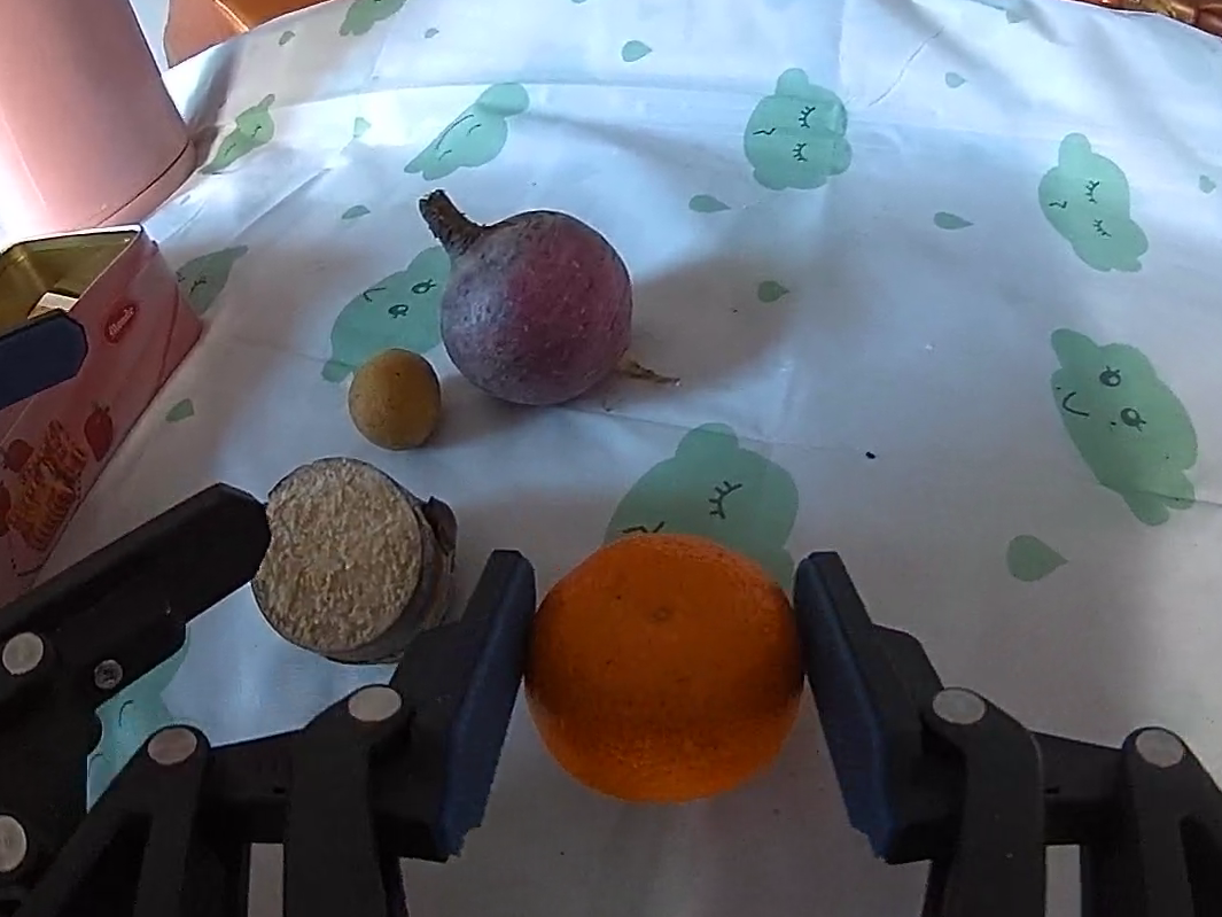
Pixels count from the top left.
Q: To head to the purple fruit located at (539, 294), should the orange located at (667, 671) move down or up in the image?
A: Up.
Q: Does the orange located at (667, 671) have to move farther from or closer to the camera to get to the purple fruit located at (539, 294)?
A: Farther.
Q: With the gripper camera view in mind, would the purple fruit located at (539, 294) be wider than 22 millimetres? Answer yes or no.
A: Yes.
